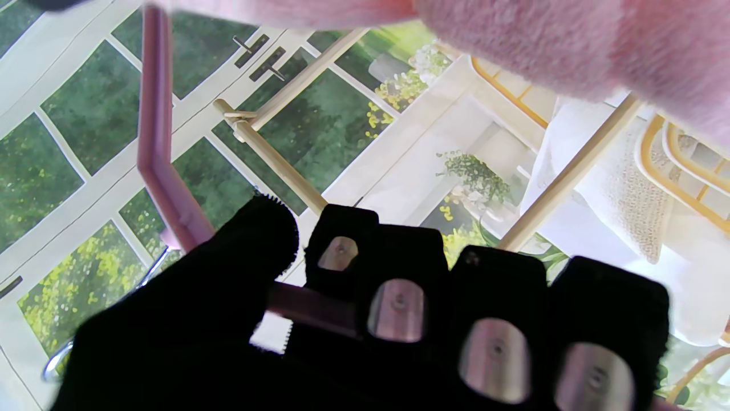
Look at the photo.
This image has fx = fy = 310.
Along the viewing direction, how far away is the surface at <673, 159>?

40.6cm.

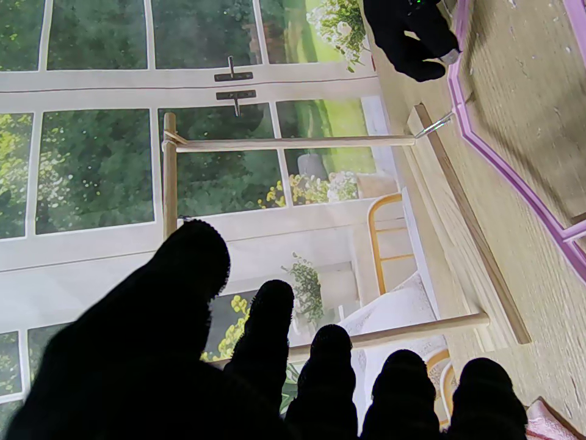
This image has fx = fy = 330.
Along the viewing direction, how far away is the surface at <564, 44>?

23.5cm.

